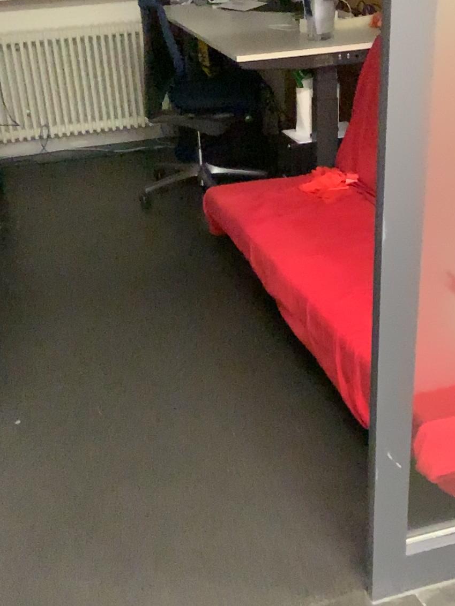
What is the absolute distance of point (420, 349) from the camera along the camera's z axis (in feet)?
5.46

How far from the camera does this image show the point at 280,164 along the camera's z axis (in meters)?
3.84

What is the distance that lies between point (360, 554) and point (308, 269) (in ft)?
3.06

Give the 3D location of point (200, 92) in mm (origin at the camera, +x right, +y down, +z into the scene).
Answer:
(-138, -1070, 4384)

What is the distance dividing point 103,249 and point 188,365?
1.16 meters

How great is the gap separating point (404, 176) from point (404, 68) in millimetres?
174

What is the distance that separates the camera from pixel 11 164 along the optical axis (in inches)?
196

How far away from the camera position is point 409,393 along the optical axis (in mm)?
1672

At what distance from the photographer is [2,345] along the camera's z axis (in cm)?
309

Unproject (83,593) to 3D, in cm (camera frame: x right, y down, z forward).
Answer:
(-33, 67, 195)

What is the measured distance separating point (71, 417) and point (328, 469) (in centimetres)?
82

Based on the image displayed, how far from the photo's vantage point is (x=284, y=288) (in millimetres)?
2560

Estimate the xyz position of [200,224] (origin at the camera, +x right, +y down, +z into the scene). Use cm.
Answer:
(-12, -36, 391)

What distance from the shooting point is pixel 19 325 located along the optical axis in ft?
10.6

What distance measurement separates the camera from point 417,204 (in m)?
1.46

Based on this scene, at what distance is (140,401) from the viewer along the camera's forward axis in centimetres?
268

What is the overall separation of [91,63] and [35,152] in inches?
24.2
